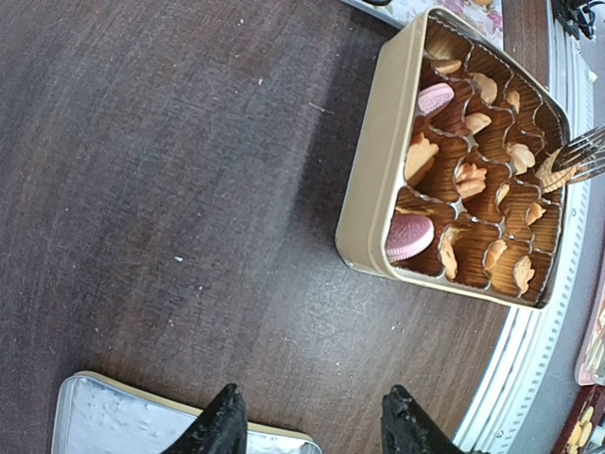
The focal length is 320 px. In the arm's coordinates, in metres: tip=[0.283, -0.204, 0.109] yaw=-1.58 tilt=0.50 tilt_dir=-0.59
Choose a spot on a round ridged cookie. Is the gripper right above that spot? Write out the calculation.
Round ridged cookie: at (553, 175)
Going straight down, the gripper lands at: (266, 318)
Error right in the picture ≈ 0.200 m
Error up in the picture ≈ 0.098 m
Picture right, in the arm's axes = (cos(yaw), sin(yaw)) = (cos(-1.58), sin(-1.58)) = (-0.009, -1.000)
Picture up, in the arm's axes = (-sin(yaw), cos(yaw)) = (1.000, -0.009)
Move = error right · picture right + error up · picture up = 0.200 · (-0.009, -1.000) + 0.098 · (1.000, -0.009) = (0.096, -0.201) m
Goal = tip + move = (0.283, -0.204) + (0.096, -0.201) = (0.379, -0.405) m
Length of the move = √(0.096² + (-0.201)²) = 0.223 m
Lined up (within 0.02 m)? 0.223 ≥ 0.02, so no
